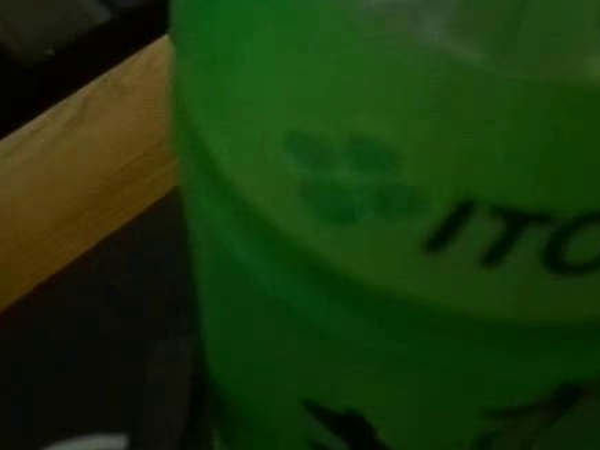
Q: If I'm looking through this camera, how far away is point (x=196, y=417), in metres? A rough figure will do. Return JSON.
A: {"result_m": 0.14}
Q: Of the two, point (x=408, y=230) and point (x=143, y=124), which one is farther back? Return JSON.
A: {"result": "point (x=143, y=124)"}
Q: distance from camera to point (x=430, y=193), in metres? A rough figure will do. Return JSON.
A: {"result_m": 0.08}
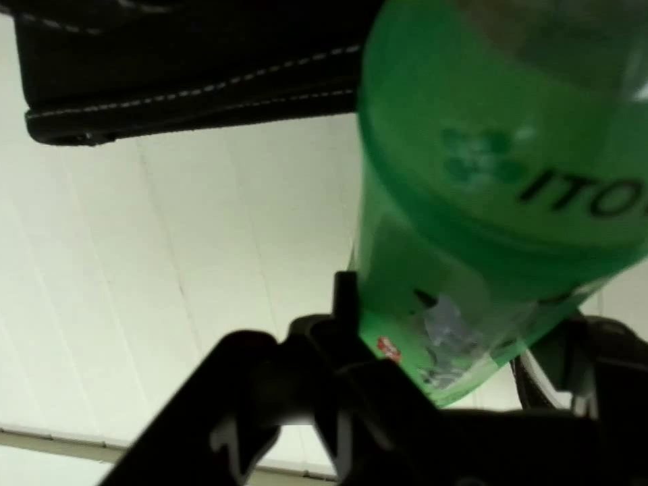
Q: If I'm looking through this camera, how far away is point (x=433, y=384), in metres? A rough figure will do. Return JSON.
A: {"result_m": 0.14}
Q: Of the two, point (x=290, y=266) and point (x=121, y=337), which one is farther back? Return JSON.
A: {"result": "point (x=121, y=337)"}
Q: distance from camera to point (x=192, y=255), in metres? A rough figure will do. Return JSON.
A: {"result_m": 0.44}
